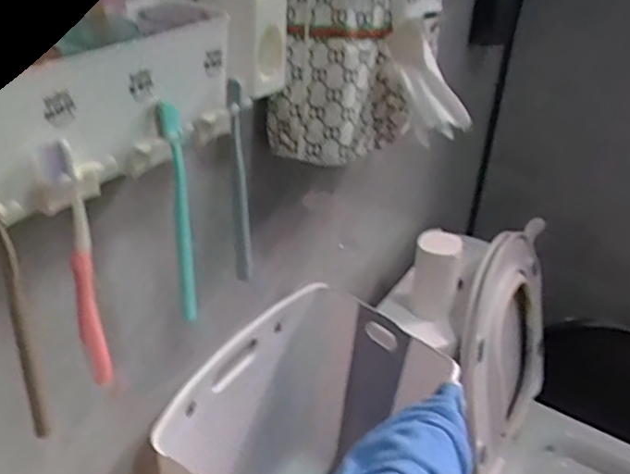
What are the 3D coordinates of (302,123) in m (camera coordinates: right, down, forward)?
(-0.012, -0.110, 0.589)

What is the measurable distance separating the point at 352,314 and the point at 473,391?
0.28 m

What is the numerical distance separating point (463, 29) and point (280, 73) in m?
0.68

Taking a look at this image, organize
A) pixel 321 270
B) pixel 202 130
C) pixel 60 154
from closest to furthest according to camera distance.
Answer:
1. pixel 60 154
2. pixel 202 130
3. pixel 321 270

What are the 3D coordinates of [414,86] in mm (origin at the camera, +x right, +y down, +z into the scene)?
(95, -143, 580)

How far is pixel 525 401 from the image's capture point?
1.23m

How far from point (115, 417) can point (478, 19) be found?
2.745ft

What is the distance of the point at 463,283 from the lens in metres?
1.02

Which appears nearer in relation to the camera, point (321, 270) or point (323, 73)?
point (323, 73)

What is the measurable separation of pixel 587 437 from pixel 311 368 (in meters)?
0.69

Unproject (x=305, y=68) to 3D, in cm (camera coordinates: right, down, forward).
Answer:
(-0.9, -16.0, 57.8)

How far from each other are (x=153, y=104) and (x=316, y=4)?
0.758 ft

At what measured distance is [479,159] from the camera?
1.36 m

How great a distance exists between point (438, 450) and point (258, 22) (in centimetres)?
46.2

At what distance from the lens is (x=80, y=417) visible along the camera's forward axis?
0.56 meters

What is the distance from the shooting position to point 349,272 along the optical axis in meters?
1.07

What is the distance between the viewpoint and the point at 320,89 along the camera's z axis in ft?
1.89

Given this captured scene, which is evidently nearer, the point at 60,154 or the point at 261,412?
the point at 60,154

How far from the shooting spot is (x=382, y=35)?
586 millimetres

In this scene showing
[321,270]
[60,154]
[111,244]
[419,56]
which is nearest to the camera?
[60,154]

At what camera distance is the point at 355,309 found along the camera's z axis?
0.81 metres

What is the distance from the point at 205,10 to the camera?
421mm

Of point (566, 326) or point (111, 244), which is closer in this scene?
point (111, 244)
